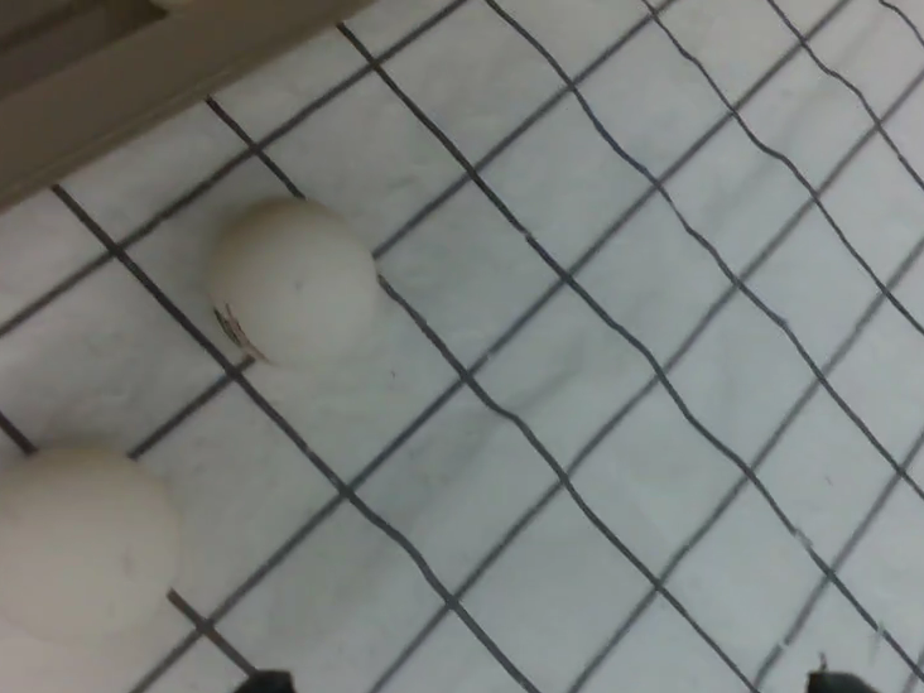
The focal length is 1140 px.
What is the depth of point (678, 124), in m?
0.37
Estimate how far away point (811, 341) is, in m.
0.37
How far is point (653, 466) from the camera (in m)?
0.33
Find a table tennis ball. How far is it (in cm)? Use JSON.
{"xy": [76, 553], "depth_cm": 22.8}
